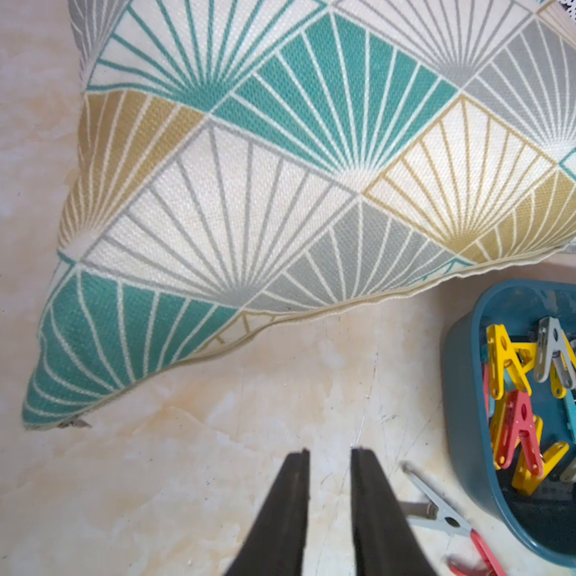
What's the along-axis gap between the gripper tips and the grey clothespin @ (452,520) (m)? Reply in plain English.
Counting only the direction the gripper points, the grey clothespin @ (452,520) is ahead of the jaw tips by 0.071 m.
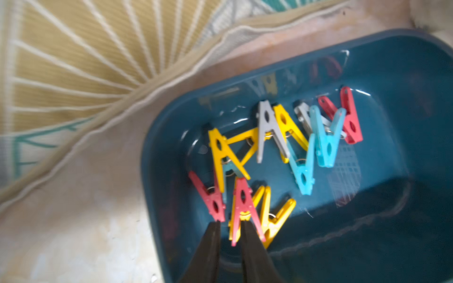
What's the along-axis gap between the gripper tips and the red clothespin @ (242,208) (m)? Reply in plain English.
Counting only the direction the gripper points, the red clothespin @ (242,208) is ahead of the jaw tips by 0.040 m.
